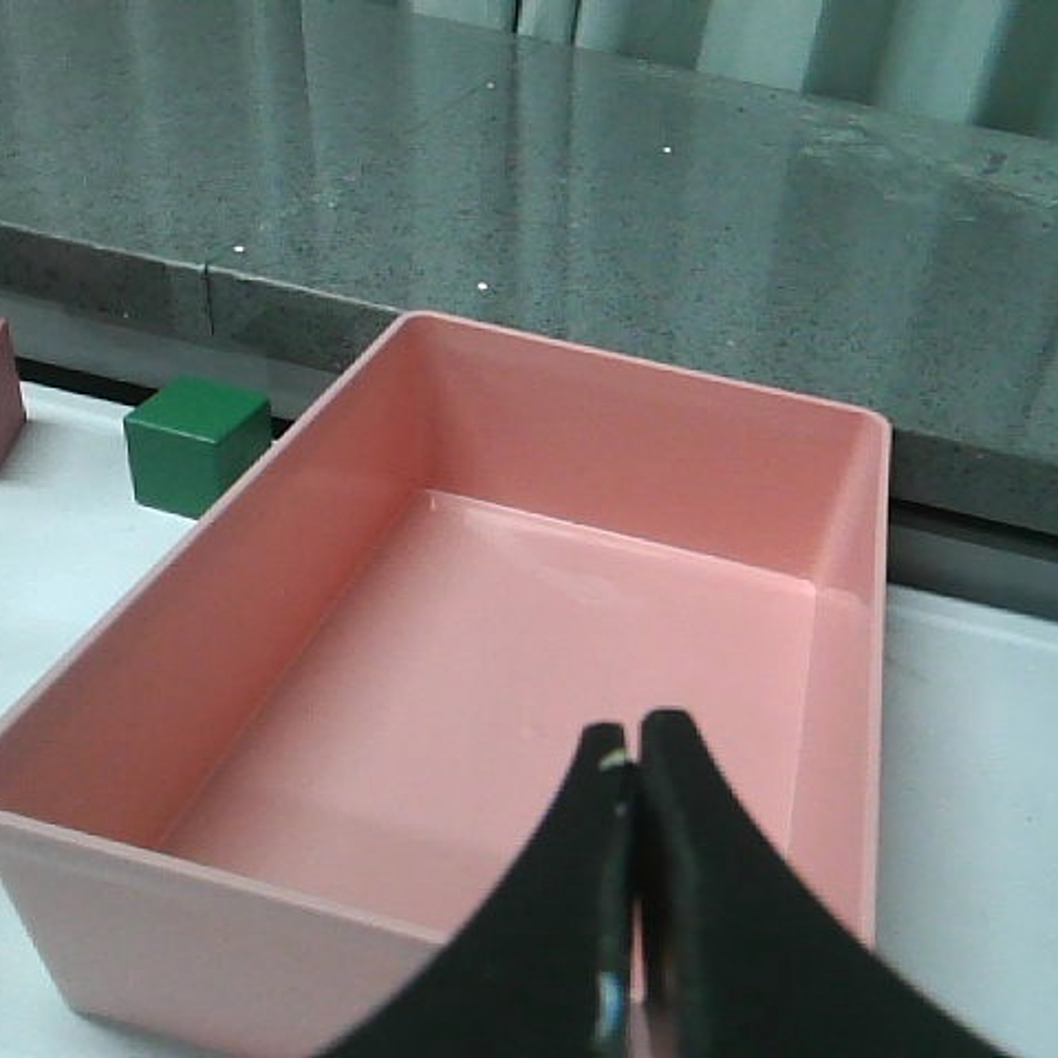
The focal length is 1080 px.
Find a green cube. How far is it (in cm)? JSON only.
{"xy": [199, 435], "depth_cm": 51.4}
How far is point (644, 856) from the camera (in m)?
0.092
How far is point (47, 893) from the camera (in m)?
0.288
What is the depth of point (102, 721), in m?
0.333
